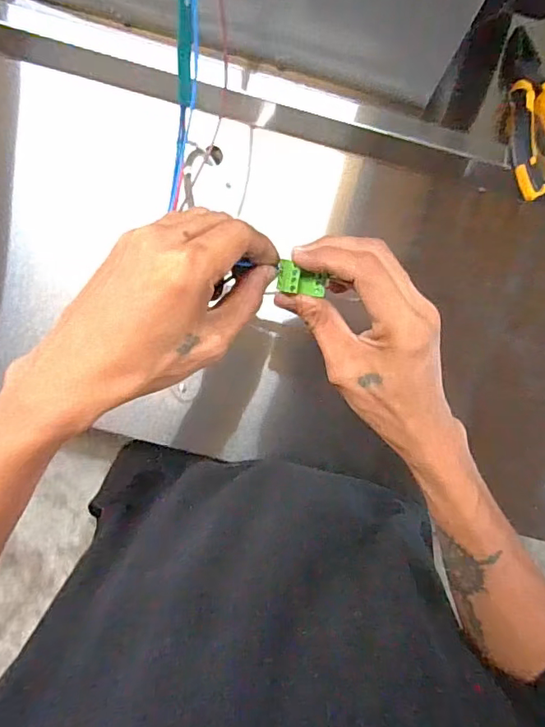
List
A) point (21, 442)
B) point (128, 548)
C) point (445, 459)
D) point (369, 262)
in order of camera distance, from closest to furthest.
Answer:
point (21, 442) < point (369, 262) < point (445, 459) < point (128, 548)

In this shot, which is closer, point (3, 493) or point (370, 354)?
point (3, 493)

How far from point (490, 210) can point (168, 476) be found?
434 mm

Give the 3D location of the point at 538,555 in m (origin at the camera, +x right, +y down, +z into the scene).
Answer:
(0.695, 0.499, 1.358)

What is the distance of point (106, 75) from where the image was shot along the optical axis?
47.6 cm

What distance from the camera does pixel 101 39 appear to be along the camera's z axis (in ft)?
1.47

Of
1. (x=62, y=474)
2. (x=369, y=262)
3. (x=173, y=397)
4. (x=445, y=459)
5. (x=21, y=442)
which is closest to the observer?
(x=21, y=442)

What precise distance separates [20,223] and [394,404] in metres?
1.40

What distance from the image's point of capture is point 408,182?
519 millimetres

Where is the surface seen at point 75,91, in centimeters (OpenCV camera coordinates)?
(-52.3, -72.5, 138.3)

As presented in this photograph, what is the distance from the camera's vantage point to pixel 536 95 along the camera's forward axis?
0.41 metres

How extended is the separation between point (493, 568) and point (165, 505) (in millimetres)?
288

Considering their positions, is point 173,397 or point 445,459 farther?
point 173,397

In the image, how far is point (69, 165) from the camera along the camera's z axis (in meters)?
1.43

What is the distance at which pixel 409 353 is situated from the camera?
0.30 m

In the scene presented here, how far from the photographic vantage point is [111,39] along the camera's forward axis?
0.45m

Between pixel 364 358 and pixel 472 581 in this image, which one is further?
pixel 472 581

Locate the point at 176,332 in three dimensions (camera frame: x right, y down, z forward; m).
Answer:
(-0.048, -0.016, 0.267)

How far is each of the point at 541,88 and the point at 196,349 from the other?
1.201 feet

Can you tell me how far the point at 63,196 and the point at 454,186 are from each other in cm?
123.9

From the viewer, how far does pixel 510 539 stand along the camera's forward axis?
0.36 metres

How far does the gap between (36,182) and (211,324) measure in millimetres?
1353

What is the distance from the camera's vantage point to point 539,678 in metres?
0.35
